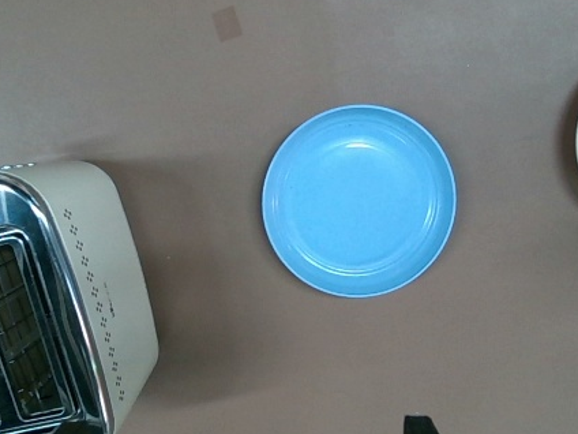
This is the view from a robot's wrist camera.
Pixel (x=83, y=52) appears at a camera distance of 54.0 centimetres.
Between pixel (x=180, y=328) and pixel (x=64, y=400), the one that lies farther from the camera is pixel (x=180, y=328).
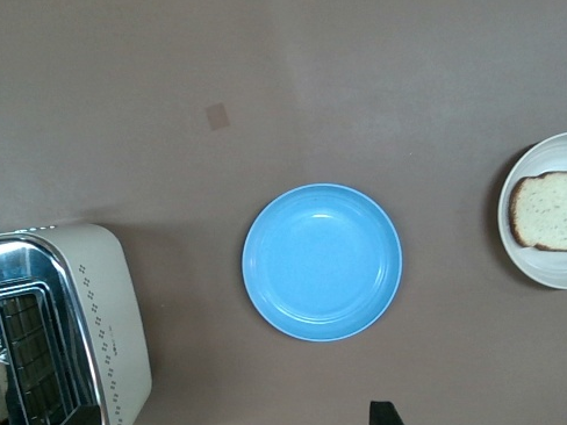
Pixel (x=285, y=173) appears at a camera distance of 57.8 centimetres.
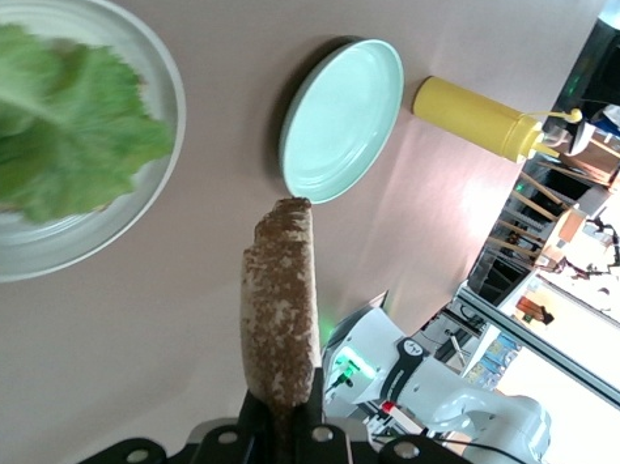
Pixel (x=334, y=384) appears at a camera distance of 97.0 centimetres.
